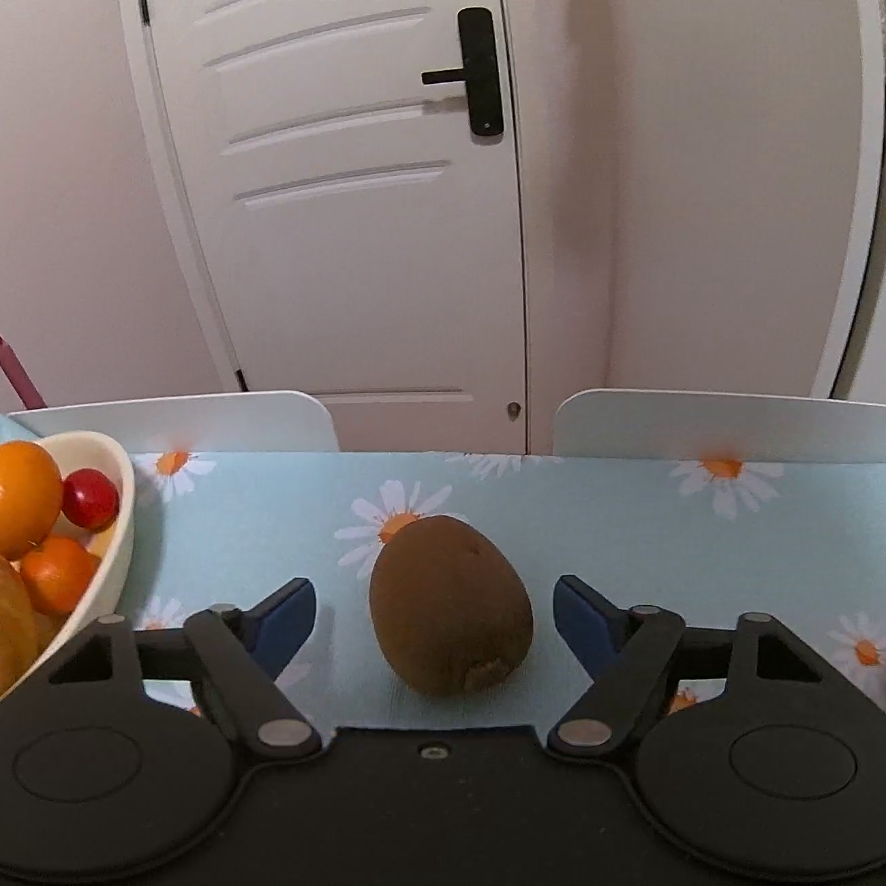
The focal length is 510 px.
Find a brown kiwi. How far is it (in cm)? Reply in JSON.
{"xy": [451, 607], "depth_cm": 14.3}
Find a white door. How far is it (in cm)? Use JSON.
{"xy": [359, 205], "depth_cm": 95.9}
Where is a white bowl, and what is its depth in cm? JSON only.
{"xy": [114, 546], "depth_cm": 17.1}
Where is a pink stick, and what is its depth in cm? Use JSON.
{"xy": [15, 369], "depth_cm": 36.8}
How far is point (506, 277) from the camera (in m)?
1.027
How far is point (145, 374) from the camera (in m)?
1.011
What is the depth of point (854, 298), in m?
0.211
